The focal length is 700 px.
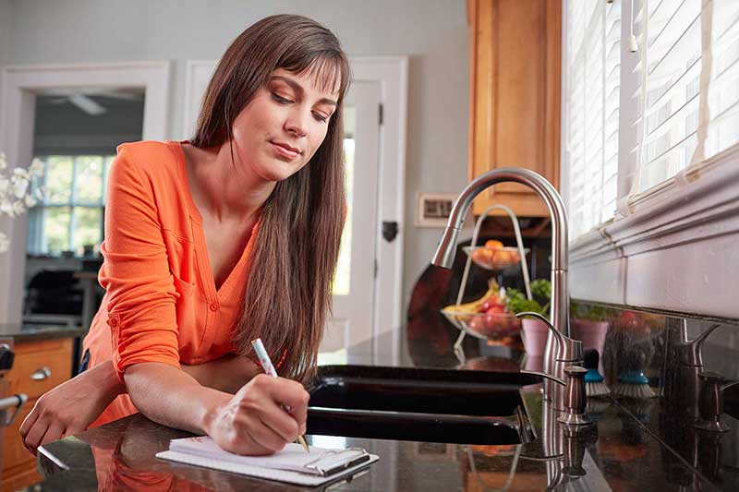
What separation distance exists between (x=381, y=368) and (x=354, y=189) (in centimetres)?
231

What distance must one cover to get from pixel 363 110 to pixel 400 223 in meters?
0.65

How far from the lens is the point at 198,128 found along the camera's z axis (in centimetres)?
123

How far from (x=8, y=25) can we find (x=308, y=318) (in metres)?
3.86

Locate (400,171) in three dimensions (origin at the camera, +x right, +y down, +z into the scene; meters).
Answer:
(0.16, -0.39, 3.67)

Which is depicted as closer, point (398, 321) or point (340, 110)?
point (340, 110)

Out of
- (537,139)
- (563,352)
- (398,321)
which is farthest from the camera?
(398,321)

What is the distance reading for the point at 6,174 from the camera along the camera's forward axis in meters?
4.18

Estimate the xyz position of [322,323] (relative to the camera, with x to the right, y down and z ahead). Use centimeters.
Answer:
(-9, 14, 129)

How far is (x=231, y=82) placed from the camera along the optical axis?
1.10 m

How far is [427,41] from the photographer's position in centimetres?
376

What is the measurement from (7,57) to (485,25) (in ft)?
9.64

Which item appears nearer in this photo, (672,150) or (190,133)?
(672,150)

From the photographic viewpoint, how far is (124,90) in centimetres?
414

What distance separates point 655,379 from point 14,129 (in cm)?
416

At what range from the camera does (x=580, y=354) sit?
1039 millimetres

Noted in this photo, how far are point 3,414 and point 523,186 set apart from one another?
6.71 feet

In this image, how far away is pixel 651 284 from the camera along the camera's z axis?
0.99 m

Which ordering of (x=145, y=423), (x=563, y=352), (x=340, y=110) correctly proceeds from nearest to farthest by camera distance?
1. (x=145, y=423)
2. (x=563, y=352)
3. (x=340, y=110)

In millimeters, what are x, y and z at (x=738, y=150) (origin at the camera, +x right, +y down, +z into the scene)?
(327, -85, 619)

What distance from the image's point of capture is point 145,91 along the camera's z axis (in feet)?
13.4

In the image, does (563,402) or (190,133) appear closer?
(563,402)

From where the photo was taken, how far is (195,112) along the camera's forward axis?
13.0ft
